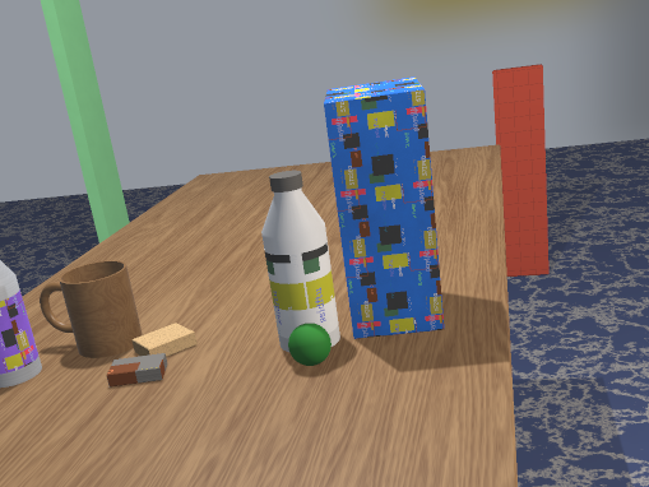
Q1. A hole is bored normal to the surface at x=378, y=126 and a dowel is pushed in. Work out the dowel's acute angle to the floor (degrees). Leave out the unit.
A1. 0

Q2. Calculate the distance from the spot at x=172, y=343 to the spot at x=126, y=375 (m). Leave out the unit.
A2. 0.070

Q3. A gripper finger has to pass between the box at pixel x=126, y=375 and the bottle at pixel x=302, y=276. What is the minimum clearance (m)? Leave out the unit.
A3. 0.113

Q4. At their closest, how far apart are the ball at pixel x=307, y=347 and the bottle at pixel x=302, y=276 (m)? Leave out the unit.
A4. 0.004

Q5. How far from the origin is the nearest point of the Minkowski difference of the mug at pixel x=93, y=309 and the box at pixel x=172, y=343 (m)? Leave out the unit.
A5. 0.012

